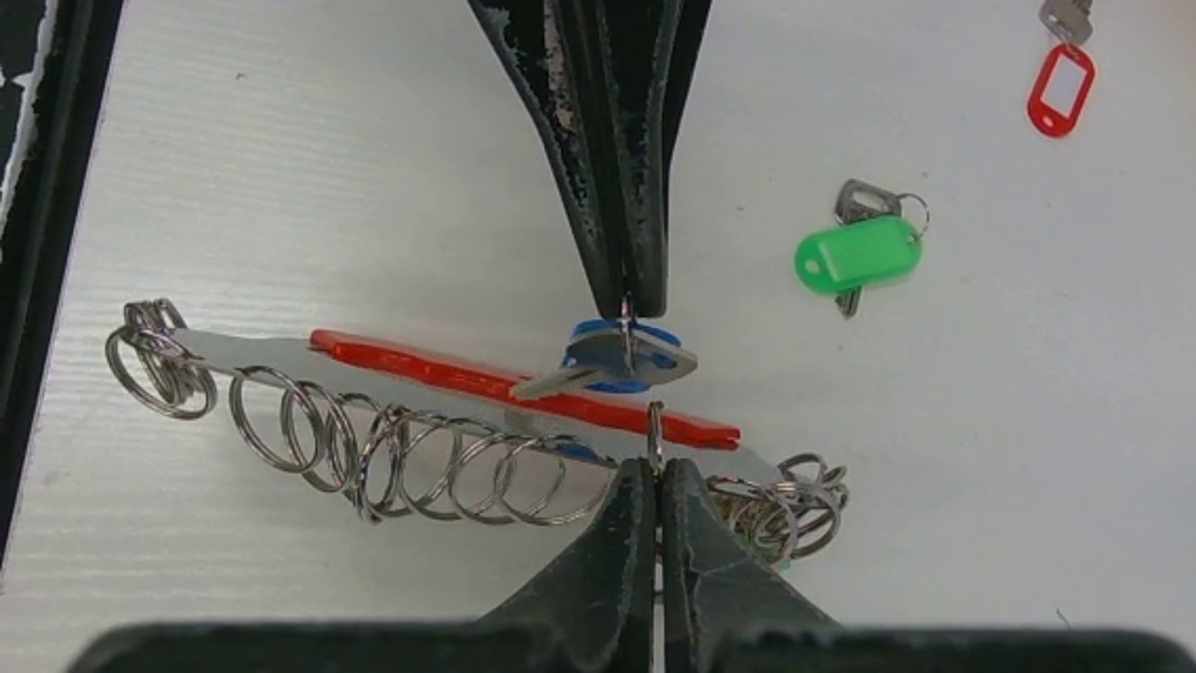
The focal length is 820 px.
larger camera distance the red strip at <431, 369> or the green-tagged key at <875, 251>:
green-tagged key
